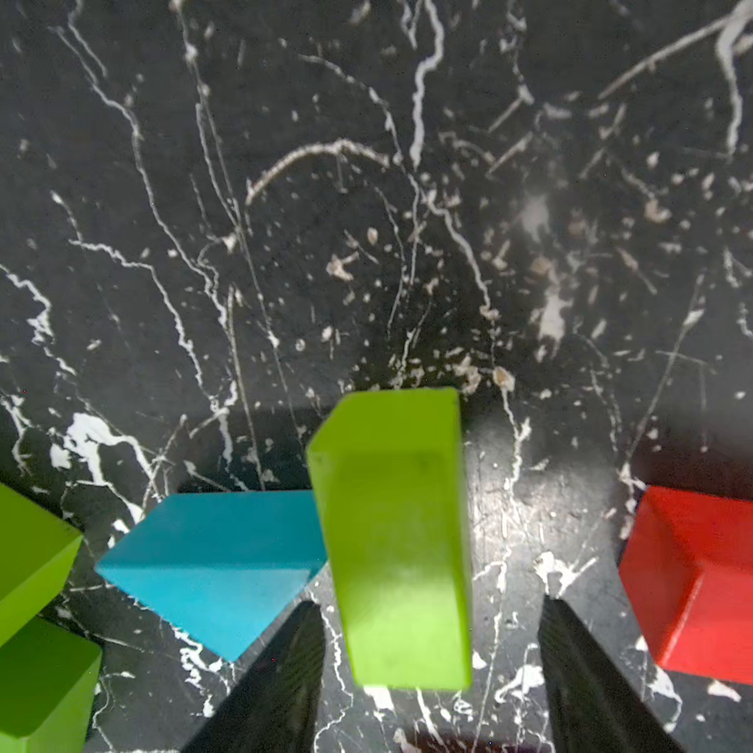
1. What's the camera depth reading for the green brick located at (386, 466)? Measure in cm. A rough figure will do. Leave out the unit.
8
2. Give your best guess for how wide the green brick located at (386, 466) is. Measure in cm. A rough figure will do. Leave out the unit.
3
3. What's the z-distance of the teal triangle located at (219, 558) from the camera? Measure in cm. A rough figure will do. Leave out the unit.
9
